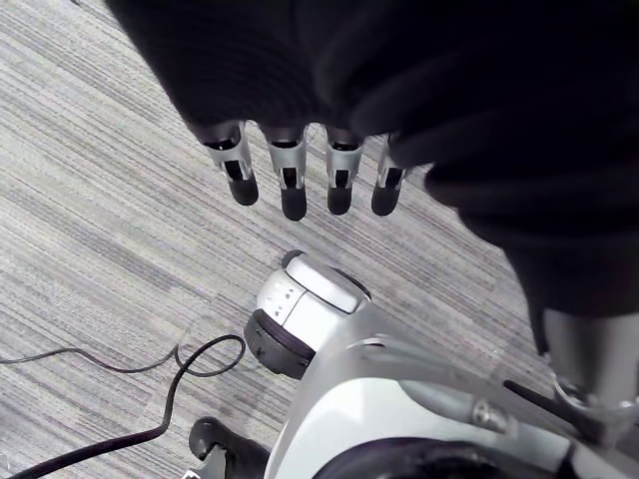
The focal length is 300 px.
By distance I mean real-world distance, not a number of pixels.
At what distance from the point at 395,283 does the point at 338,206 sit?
1.266ft

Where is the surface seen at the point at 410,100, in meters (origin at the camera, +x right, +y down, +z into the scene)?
(0.017, -0.030, 0.062)

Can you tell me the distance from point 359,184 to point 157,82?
428mm

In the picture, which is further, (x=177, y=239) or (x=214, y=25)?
(x=177, y=239)

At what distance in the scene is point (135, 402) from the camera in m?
0.585

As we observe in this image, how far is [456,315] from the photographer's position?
570 millimetres

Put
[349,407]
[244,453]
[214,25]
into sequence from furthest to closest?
[244,453], [349,407], [214,25]

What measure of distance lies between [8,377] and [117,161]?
0.465 meters

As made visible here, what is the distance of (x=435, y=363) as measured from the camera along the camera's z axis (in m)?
0.126

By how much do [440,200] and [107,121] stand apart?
69.8 centimetres

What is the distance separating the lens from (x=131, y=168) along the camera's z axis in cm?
57.5

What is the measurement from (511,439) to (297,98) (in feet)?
0.385

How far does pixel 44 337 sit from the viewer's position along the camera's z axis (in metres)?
0.571

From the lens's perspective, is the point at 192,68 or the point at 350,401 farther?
the point at 350,401

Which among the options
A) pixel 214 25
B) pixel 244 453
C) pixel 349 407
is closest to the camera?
pixel 214 25

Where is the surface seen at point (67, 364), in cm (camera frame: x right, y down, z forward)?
(-49.9, 22.2, 57.4)

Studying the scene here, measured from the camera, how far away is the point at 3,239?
0.562 m

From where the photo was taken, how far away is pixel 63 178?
0.567m

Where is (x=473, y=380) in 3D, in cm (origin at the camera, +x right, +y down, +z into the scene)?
(5.6, 5.1, 11.7)

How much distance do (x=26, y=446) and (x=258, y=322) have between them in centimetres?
69.3

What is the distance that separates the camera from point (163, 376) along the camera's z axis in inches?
23.11

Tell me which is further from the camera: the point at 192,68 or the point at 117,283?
the point at 117,283

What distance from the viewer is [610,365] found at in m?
0.076
